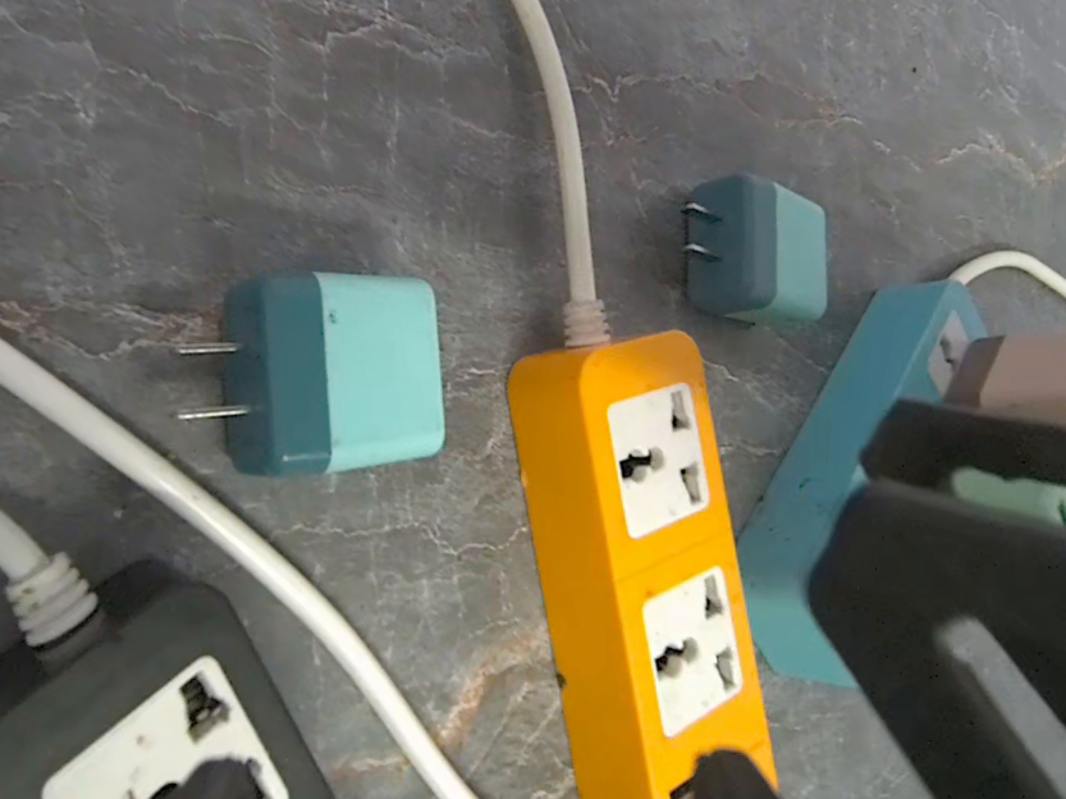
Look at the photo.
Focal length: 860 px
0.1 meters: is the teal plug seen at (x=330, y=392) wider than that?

No.

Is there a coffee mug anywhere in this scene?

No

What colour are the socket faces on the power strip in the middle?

White

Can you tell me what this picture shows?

Several power strips and plug adapters lie on a grey, marble-patterned surface, with dark gripper parts visible at the edges.

